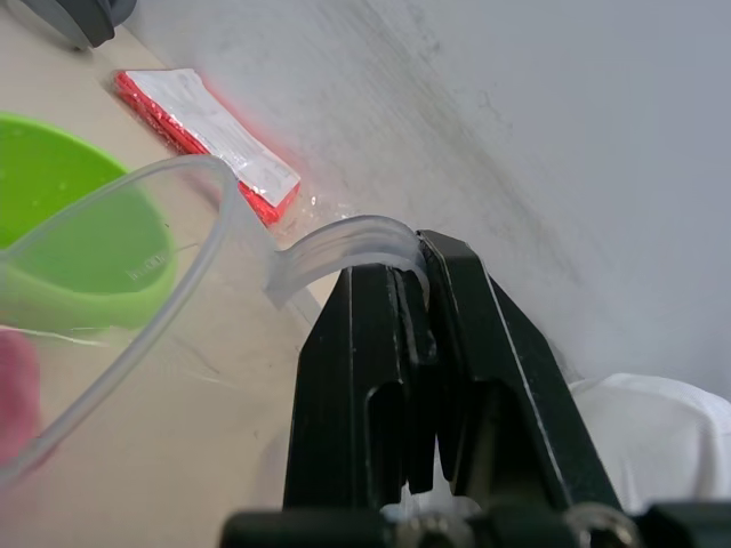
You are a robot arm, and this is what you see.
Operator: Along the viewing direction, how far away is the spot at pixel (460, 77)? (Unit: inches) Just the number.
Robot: 24.7
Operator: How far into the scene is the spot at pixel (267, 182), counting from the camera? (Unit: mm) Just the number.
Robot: 586
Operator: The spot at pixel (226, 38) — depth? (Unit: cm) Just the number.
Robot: 61.3
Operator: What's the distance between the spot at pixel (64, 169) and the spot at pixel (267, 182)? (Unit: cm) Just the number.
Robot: 34.7
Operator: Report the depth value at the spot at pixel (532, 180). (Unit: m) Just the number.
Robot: 0.685
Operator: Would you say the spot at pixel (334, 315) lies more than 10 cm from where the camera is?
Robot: No.
